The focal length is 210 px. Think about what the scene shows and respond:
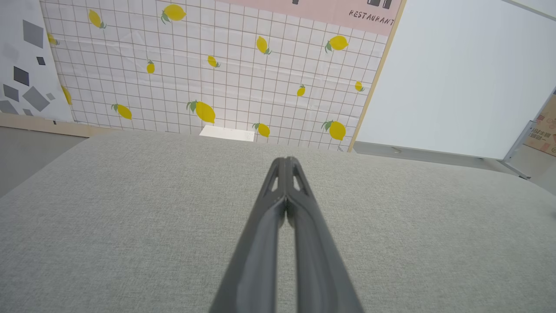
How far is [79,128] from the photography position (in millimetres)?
941

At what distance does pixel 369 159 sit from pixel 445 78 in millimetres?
949

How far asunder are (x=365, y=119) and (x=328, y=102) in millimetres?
336

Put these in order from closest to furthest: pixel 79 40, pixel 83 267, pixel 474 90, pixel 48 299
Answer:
pixel 48 299 < pixel 83 267 < pixel 79 40 < pixel 474 90

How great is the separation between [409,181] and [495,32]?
112.7 centimetres

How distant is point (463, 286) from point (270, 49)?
0.820 m

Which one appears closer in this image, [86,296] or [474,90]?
[86,296]

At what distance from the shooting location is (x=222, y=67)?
32.62 inches

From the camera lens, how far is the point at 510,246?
0.285 meters

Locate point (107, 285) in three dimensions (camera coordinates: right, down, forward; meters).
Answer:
(-0.152, 0.123, 0.182)

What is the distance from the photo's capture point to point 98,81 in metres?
0.836

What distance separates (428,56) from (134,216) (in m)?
1.267

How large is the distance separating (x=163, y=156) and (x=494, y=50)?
4.882 ft

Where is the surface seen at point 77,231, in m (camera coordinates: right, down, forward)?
(-0.216, 0.090, 0.221)

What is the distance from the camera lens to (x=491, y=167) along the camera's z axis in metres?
1.301

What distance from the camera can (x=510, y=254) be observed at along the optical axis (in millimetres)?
273

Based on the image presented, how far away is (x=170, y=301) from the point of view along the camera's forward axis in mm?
180

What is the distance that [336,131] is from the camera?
985 millimetres

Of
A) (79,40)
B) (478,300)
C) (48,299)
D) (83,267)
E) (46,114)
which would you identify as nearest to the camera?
(48,299)

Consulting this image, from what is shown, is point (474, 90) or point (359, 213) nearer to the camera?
point (359, 213)

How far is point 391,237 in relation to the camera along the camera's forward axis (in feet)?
0.888

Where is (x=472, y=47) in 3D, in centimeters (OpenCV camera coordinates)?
(93.6, -48.6, 96.8)

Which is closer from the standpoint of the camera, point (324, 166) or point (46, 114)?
point (324, 166)
